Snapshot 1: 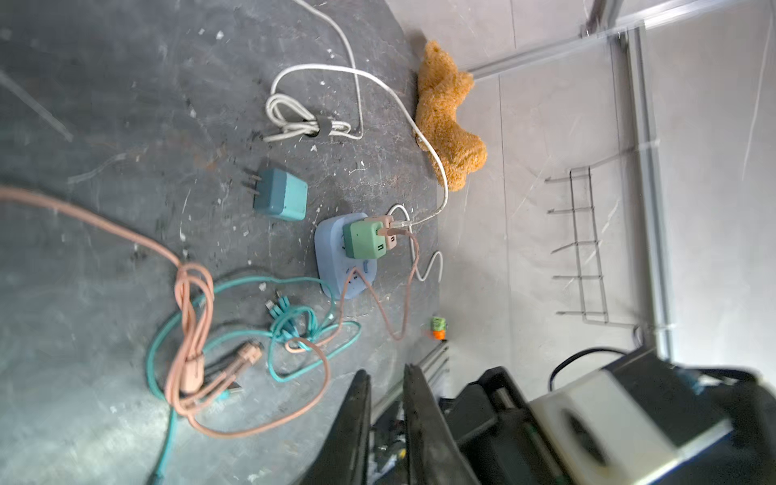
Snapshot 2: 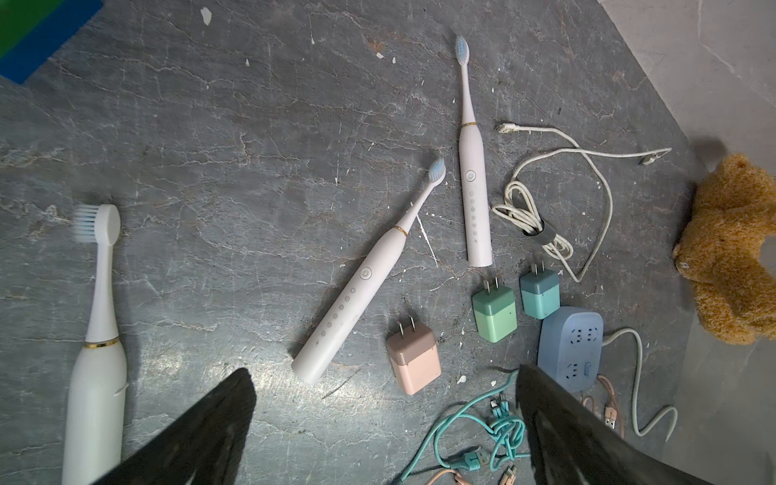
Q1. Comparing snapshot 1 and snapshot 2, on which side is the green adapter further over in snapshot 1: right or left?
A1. Left.

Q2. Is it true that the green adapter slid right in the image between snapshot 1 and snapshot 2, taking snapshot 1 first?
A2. Yes.

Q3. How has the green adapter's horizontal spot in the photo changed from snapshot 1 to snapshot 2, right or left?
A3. Right.

